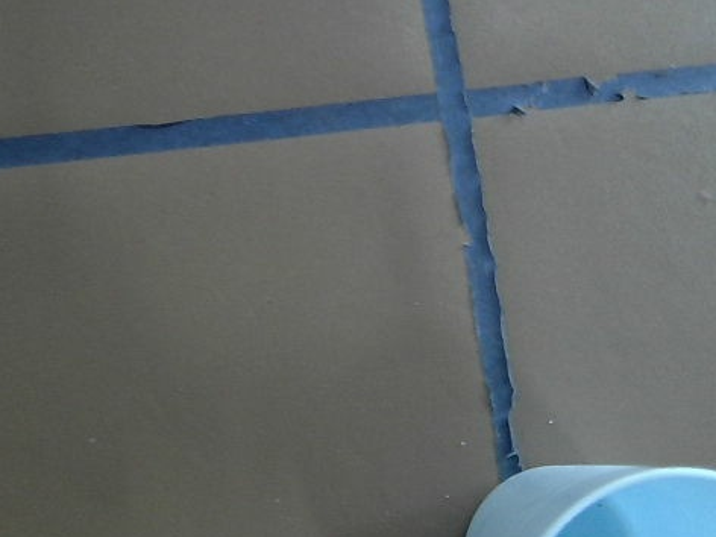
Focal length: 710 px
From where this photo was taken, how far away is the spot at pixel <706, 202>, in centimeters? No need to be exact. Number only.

23

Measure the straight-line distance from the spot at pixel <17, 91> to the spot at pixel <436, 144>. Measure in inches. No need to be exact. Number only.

5

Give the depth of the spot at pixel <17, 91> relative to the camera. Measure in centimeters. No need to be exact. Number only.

23

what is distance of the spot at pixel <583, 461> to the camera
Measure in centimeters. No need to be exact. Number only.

22

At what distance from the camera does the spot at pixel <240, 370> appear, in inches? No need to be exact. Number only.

9

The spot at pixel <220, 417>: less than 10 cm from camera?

no

